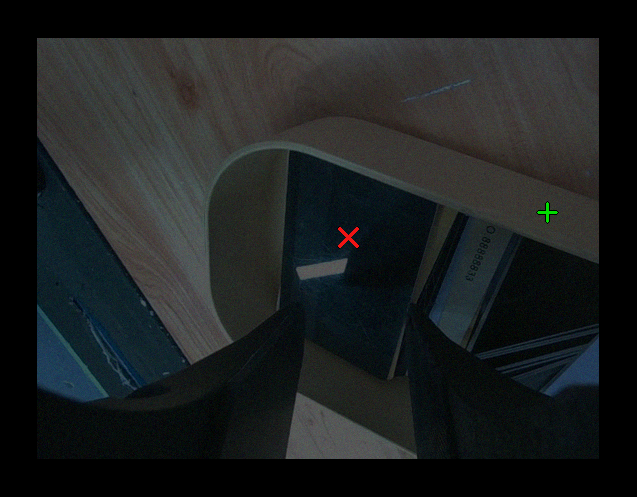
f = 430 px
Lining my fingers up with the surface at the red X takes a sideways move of 1 millimetre to the left.
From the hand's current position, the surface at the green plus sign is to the right.
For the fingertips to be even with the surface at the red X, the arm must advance 20 millimetres.
